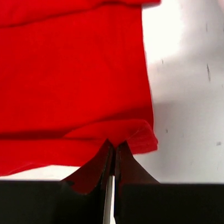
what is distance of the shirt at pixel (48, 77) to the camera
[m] 0.213 m
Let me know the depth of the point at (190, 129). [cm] 20.3 cm
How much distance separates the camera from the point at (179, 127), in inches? 8.0 in
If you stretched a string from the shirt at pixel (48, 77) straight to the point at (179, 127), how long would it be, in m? 0.135 m
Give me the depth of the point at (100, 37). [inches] 7.7 in
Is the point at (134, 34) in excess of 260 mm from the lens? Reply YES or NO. NO
